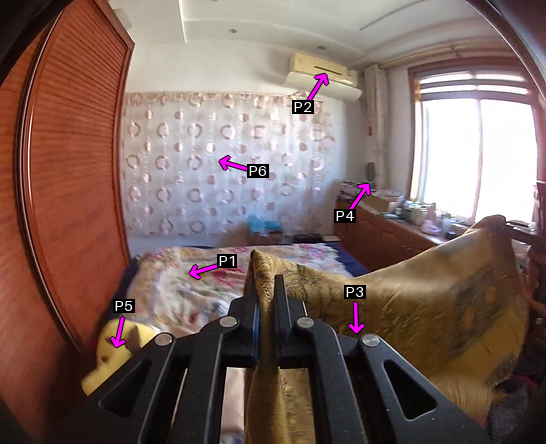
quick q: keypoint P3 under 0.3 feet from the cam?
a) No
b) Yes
a
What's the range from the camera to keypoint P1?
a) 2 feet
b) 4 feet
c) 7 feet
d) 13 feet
b
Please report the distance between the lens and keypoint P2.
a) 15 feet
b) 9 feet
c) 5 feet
c
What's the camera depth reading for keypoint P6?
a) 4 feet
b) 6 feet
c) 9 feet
b
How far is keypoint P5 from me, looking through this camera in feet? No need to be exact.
1 foot
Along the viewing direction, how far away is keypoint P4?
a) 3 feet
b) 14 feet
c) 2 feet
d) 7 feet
d
